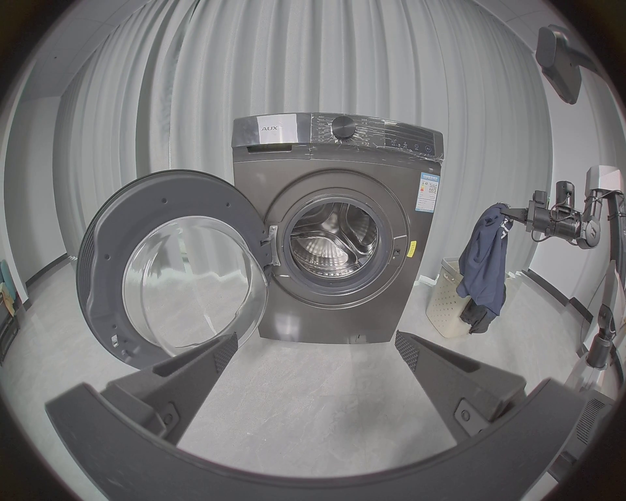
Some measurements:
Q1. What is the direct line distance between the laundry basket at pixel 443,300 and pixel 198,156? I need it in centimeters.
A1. 154.7

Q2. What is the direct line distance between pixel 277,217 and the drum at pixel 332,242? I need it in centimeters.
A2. 38.7

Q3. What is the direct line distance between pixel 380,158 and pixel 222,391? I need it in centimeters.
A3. 90.8

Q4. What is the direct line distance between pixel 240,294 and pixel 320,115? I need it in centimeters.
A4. 49.9

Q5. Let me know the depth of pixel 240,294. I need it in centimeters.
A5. 40.9

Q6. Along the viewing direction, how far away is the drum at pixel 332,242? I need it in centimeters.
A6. 80.5

